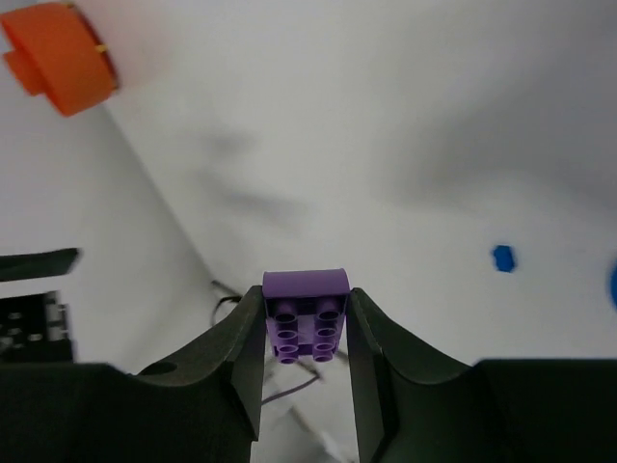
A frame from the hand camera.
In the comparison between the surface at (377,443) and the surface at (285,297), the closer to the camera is the surface at (377,443).
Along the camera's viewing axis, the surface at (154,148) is 68.6 centimeters out.
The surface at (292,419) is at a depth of 115.3 centimeters.
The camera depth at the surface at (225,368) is 7.4 centimeters.
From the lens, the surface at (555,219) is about 20.5 centimeters away.
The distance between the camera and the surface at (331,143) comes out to 30.7 centimeters.
